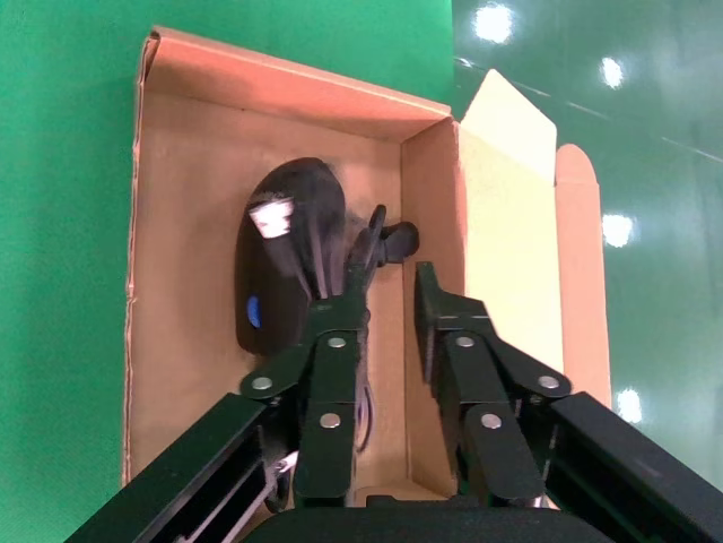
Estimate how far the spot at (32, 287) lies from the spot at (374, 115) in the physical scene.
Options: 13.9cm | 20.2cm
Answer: 20.2cm
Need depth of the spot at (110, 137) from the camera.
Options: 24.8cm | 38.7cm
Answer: 24.8cm
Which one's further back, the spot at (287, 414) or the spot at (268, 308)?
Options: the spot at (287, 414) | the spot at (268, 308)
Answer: the spot at (268, 308)
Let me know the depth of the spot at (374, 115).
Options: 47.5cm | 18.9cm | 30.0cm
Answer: 30.0cm
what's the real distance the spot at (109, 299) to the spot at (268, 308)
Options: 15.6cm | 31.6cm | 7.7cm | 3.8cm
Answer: 7.7cm
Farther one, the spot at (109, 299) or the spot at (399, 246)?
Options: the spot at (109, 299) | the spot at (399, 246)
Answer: the spot at (399, 246)
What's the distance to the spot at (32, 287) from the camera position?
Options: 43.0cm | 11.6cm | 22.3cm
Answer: 22.3cm
